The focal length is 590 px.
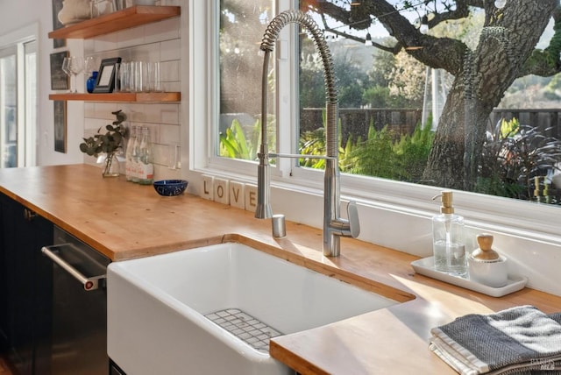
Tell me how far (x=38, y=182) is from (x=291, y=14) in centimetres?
195

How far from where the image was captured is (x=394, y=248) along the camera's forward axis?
5.52 feet

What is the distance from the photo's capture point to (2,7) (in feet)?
19.5

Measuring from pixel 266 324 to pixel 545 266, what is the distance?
30.5 inches

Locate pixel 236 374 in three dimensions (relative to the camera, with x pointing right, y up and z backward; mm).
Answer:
(-78, -330, -1047)

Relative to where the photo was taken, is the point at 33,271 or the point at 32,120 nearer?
the point at 33,271

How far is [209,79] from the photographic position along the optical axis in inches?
105

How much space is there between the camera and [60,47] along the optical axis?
14.5ft

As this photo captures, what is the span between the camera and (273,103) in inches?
90.7

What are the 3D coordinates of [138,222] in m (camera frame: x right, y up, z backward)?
(-0.49, -0.12, -2.03)

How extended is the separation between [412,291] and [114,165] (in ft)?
7.75

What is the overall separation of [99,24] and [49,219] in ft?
4.70

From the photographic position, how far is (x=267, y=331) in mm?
1658

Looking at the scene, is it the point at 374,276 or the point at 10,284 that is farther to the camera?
the point at 10,284

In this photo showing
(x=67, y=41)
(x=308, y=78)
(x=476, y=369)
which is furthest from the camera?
(x=67, y=41)

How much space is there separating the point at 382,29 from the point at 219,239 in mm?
829

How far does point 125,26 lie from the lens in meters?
3.22

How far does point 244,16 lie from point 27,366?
1.77 meters

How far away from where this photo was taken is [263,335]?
5.32 feet

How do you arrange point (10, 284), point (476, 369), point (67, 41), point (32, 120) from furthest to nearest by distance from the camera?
point (32, 120)
point (67, 41)
point (10, 284)
point (476, 369)

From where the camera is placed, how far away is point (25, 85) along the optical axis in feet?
19.1

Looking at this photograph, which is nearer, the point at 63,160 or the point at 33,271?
the point at 33,271

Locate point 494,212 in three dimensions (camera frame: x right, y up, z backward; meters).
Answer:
(0.54, -0.06, -1.51)
